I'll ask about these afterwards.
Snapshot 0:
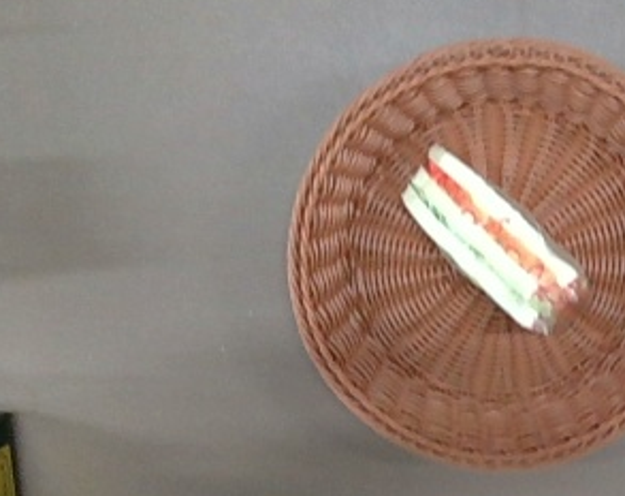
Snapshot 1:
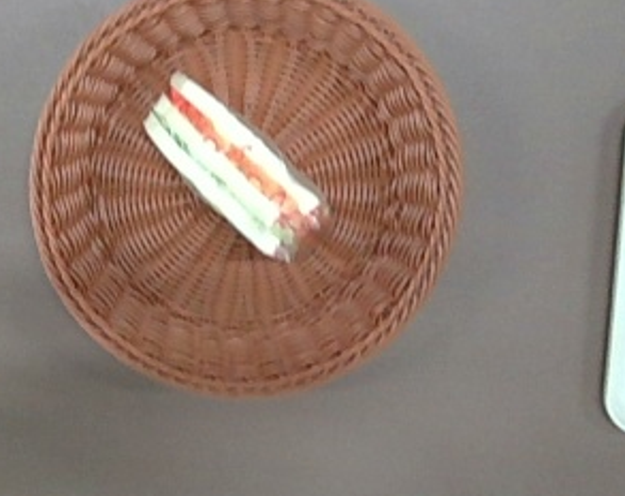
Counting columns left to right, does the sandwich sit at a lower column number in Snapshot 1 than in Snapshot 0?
Yes.
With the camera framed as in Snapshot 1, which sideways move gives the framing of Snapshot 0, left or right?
Left.
